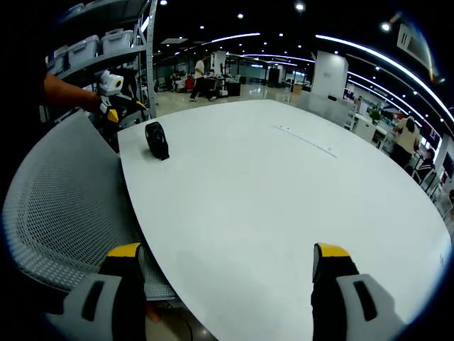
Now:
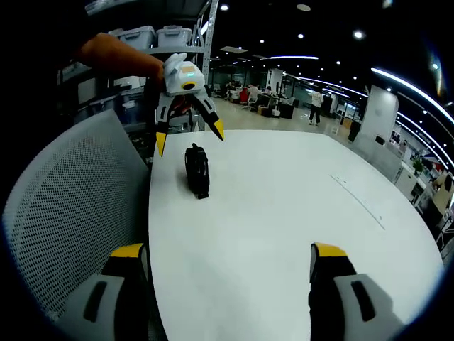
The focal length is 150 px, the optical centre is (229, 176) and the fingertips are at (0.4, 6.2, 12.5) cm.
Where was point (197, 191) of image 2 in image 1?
[160, 155]
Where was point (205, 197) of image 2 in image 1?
[167, 157]
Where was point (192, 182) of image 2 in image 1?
[154, 149]
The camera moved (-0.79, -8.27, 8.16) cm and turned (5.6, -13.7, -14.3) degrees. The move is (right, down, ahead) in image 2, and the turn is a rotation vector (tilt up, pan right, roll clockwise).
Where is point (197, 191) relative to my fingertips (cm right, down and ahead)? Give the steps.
In image 1: (160, 155)
Lens distortion: too large to triangulate
Depth ~ 31.9 cm
Right of the camera = (x - centre x) * depth / focal length = (197 - 229) * 31.9 / 150 = -6.8 cm
Down from the camera = (y - centre y) * depth / focal length = (191 - 176) * 31.9 / 150 = 3.2 cm
Offset = (right, down, depth) - fingertips = (-6.8, 3.2, 31.9) - (0.4, 6.2, 12.5) = (-7.2, -3.0, 19.4) cm
Is that point where the fingertips would close? no
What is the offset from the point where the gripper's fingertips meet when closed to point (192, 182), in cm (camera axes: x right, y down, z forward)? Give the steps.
In image 1: (154, 149)
Lens distortion: too large to triangulate
Depth ~ 32.1 cm
Right of the camera = (x - centre x) * depth / focal length = (192 - 229) * 32.1 / 150 = -7.9 cm
Down from the camera = (y - centre y) * depth / focal length = (182 - 176) * 32.1 / 150 = 1.3 cm
Offset = (right, down, depth) - fingertips = (-7.9, 1.3, 32.1) - (0.4, 6.2, 12.5) = (-8.3, -4.9, 19.6) cm
Is that point where the fingertips would close? no
